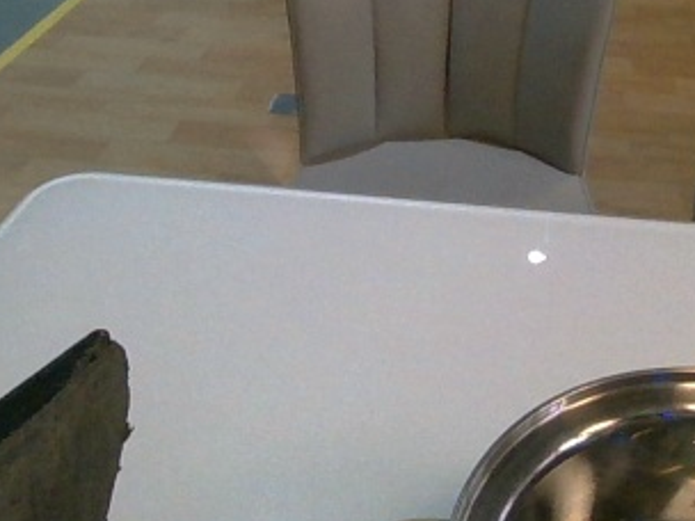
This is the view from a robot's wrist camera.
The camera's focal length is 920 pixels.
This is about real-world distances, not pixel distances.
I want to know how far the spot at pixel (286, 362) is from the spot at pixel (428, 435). About 11.9 cm
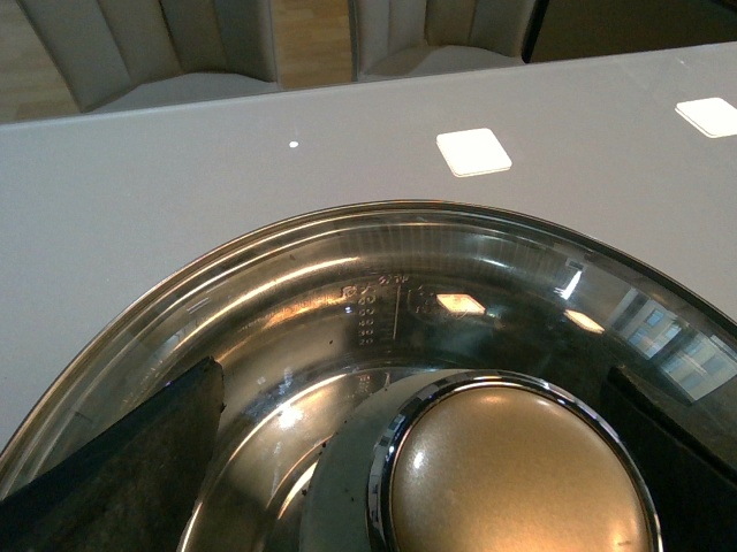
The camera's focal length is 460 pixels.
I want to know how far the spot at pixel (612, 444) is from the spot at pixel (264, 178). About 39.0 cm
